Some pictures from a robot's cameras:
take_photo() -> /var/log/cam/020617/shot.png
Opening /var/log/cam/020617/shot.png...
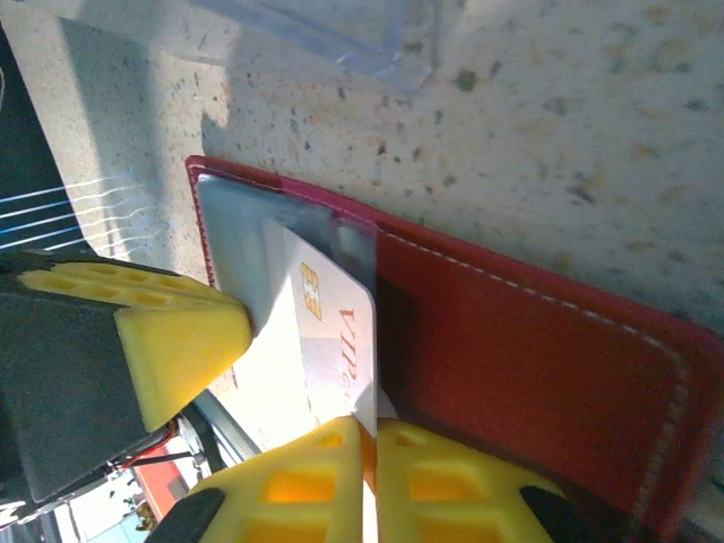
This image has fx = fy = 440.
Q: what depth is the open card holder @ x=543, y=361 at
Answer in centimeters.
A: 6.9 cm
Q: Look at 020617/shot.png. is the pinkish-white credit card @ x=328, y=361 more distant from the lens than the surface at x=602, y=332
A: yes
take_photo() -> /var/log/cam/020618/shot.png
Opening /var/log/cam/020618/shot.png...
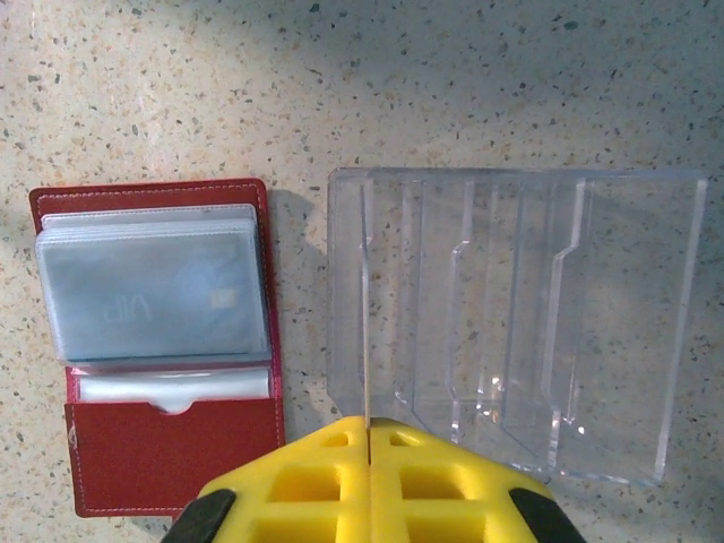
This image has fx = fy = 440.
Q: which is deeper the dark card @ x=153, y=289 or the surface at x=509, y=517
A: the dark card @ x=153, y=289
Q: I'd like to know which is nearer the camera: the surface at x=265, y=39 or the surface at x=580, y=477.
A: the surface at x=265, y=39
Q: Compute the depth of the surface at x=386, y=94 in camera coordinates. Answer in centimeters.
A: 18.6 cm
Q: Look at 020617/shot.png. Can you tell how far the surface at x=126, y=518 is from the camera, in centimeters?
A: 284.8 cm
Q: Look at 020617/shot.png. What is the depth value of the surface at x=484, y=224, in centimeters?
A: 7.4 cm
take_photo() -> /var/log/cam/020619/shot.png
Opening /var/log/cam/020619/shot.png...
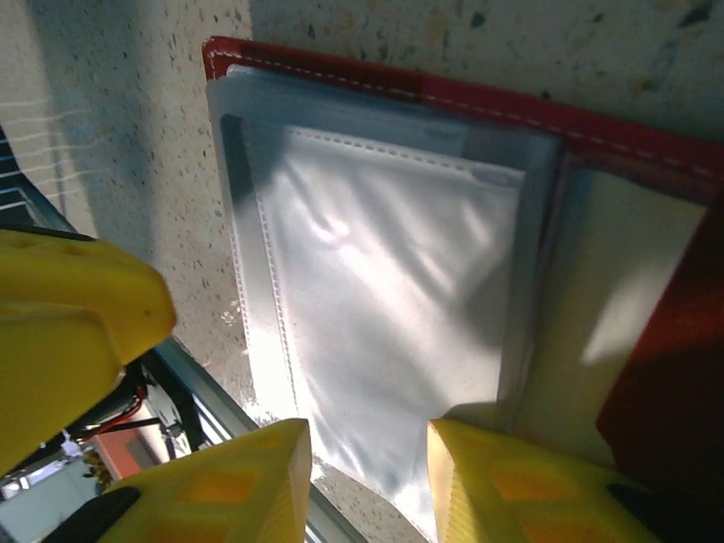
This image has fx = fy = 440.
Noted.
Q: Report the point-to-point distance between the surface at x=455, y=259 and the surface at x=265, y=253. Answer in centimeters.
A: 5.0 cm
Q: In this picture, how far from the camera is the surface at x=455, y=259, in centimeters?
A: 7.0 cm
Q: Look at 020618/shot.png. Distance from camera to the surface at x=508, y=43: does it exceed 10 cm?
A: yes
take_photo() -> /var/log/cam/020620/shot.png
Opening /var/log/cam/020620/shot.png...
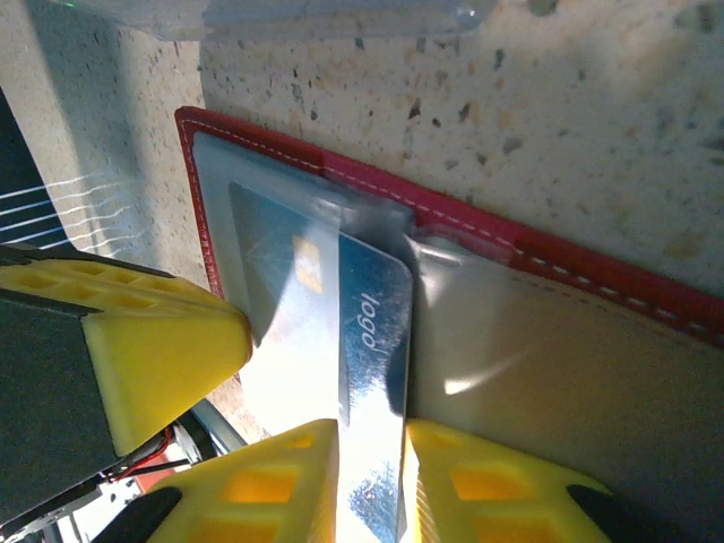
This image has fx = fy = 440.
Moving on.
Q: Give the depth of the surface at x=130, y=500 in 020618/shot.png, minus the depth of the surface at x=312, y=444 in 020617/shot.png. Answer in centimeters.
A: 13.6 cm
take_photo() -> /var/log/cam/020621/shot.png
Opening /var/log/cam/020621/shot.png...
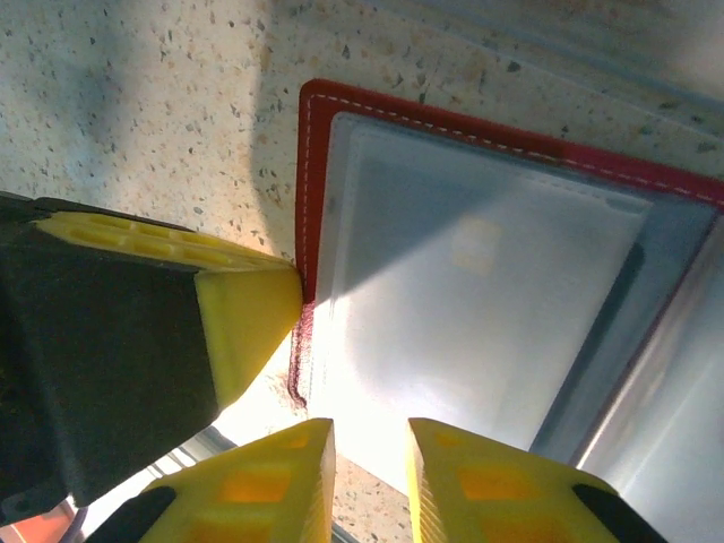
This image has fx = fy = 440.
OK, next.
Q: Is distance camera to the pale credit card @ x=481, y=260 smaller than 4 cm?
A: no
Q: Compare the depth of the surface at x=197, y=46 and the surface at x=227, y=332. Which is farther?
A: the surface at x=197, y=46
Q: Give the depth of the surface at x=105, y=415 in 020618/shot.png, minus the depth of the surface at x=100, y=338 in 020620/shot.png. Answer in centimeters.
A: 11.1 cm
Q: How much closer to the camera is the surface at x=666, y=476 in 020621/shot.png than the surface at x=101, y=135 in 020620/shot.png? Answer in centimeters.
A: 13.2 cm
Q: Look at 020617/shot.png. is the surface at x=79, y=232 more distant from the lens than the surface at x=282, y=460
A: yes
